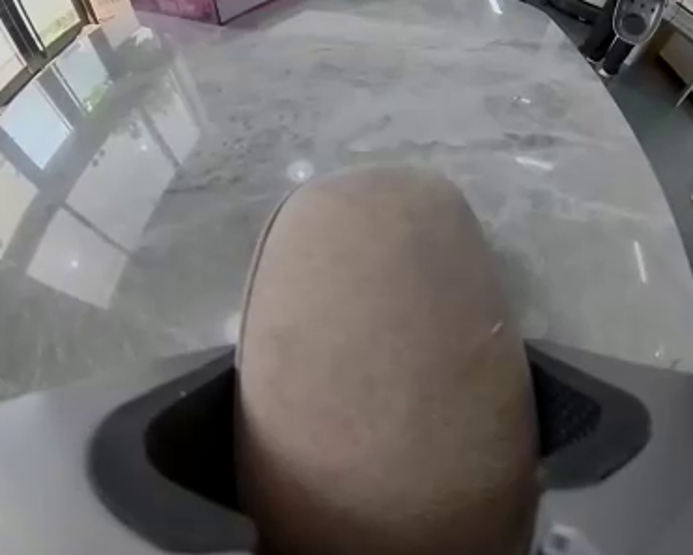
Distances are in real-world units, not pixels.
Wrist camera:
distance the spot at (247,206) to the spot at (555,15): 363 cm.
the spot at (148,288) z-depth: 13 cm.
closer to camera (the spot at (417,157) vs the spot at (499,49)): The spot at (417,157).
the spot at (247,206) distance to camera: 13 cm.
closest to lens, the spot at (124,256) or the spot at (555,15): The spot at (124,256).
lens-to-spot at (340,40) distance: 18 cm.
